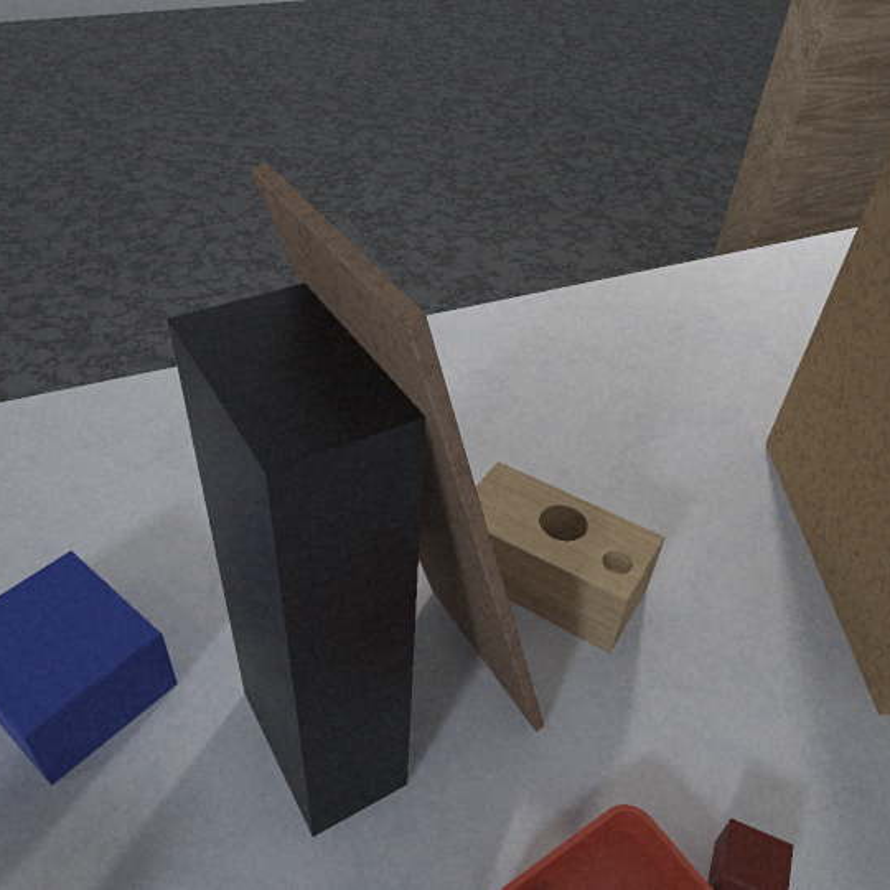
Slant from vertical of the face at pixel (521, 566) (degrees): 0
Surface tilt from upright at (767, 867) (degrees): 90
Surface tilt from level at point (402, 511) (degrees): 90
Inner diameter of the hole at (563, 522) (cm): 2
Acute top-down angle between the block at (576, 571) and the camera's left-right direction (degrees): 32
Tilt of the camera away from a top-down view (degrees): 48
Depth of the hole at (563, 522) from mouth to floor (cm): 2
